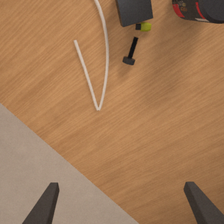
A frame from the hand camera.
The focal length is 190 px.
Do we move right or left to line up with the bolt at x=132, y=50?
right

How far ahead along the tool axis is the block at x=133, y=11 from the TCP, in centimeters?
26 centimeters

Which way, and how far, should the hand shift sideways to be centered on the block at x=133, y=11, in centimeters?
right by 4 centimeters

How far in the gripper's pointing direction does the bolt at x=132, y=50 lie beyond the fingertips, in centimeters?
29 centimeters

